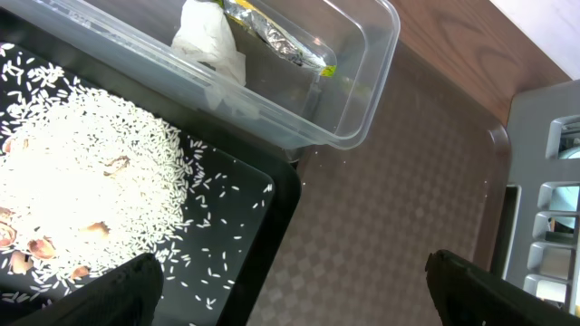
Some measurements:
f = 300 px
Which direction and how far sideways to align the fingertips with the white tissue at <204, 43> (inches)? 2.9 in left
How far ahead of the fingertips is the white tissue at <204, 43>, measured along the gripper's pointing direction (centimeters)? 19.8 cm
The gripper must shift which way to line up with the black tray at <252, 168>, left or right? Left
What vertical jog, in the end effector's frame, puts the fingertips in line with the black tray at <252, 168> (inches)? 2.2 in down
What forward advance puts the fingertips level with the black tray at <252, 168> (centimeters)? 18.1 cm
